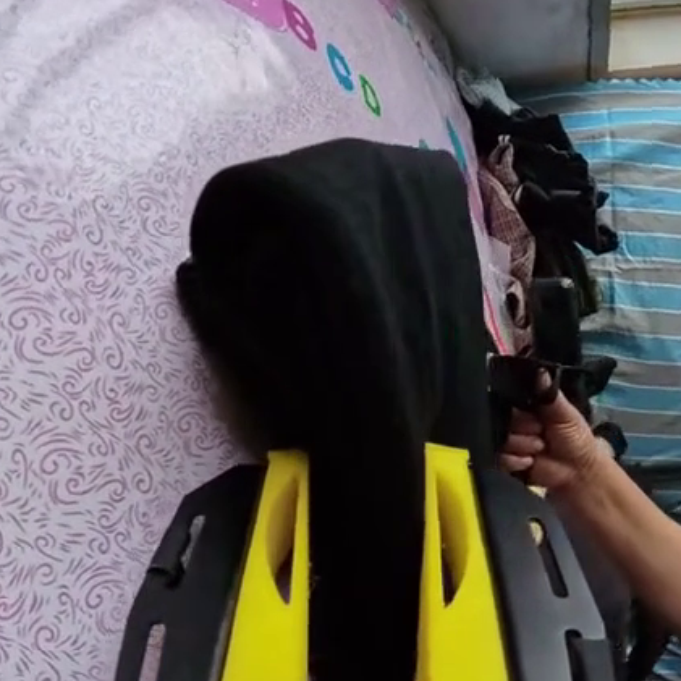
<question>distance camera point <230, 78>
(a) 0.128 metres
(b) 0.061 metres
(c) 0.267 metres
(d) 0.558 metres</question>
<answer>(c) 0.267 metres</answer>
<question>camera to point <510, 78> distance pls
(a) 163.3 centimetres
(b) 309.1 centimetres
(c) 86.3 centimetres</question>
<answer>(a) 163.3 centimetres</answer>
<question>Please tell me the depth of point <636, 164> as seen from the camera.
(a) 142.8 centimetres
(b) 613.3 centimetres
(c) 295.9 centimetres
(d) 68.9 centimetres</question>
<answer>(a) 142.8 centimetres</answer>
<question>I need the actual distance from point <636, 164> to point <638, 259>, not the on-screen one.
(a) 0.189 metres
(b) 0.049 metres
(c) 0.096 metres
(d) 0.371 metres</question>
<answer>(d) 0.371 metres</answer>
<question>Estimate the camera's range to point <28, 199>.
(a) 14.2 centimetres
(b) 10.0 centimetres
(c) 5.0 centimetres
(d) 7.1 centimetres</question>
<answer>(a) 14.2 centimetres</answer>
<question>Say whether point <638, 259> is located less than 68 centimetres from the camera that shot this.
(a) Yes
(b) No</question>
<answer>(b) No</answer>
